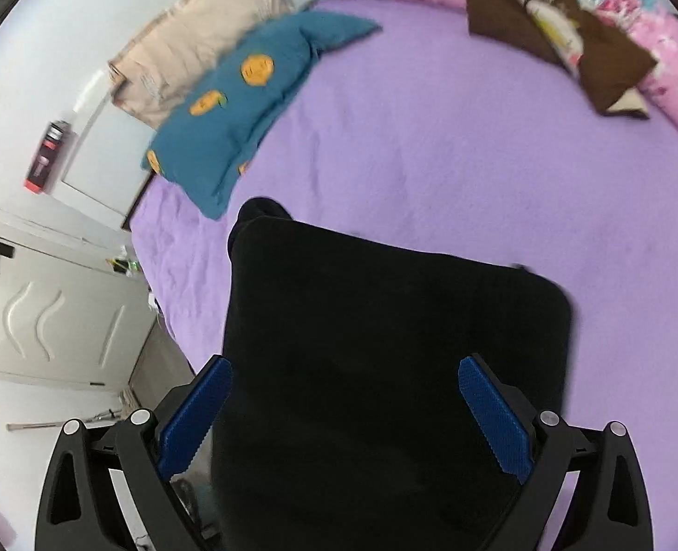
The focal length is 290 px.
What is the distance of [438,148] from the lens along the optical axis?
16.09 inches

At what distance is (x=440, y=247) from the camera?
37.4 cm

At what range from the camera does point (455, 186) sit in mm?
383

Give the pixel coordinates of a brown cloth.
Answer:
(564, 39)

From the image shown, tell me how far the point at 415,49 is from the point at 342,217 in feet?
1.45

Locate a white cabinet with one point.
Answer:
[49,317]

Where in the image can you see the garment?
(388,364)

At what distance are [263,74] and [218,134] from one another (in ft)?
0.60

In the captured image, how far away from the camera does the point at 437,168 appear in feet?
1.32

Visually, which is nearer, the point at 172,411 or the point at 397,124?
the point at 172,411

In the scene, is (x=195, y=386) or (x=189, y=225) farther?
(x=189, y=225)

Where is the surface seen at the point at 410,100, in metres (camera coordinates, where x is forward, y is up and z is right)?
(0.453, 0.329, 0.133)

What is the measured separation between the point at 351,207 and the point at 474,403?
394mm

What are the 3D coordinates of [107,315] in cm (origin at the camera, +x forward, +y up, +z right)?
(103.8, -18.8, -113.1)

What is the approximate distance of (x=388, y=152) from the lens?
447 mm

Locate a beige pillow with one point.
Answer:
(198, 39)

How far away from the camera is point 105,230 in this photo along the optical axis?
32.24 inches

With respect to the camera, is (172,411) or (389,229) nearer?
(172,411)

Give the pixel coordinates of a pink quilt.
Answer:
(676,76)

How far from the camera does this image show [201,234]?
0.57 meters

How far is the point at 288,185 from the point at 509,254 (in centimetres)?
39.9

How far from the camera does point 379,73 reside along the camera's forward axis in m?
0.50
